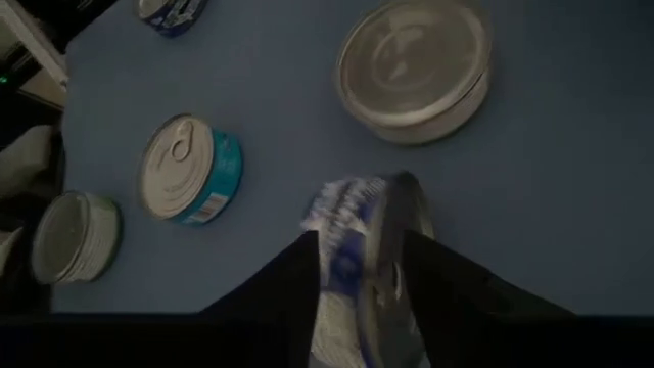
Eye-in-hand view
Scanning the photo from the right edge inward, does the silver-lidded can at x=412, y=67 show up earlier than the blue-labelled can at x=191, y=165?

yes

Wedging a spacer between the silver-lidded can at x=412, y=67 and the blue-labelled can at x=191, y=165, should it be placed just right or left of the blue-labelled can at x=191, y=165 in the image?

right

